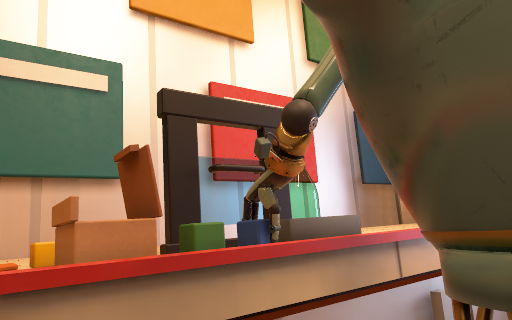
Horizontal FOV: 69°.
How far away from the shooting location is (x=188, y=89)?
1615mm

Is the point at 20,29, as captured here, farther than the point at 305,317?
Yes

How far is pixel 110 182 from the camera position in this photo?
134.6 centimetres

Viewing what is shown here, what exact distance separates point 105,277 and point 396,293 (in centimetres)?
49.5

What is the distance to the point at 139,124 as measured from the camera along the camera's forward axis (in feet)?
4.768

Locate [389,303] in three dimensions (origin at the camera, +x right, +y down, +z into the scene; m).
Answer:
(0.223, 0.239, 0.617)

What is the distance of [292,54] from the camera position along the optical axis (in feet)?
6.733

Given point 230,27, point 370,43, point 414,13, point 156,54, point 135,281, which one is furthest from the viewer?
point 230,27

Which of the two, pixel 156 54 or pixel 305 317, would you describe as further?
pixel 156 54

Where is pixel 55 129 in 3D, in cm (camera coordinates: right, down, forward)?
(-67.0, -10.2, 123.5)

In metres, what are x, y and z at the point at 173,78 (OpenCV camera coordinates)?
(-0.353, -0.349, 1.582)

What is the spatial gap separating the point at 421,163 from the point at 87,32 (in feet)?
4.888

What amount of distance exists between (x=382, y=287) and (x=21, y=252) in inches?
42.36

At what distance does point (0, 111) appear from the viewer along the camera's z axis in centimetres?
115.3

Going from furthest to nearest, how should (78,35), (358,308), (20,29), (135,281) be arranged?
(78,35), (20,29), (358,308), (135,281)

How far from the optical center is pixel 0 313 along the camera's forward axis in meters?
0.296

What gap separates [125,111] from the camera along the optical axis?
1430 mm

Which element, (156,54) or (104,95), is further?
(156,54)

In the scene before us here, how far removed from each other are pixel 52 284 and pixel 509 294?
323mm

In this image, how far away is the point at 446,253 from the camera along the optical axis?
18.8 centimetres

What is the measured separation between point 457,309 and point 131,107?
55.84 inches

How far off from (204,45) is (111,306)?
59.99 inches

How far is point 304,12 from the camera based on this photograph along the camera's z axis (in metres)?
2.132
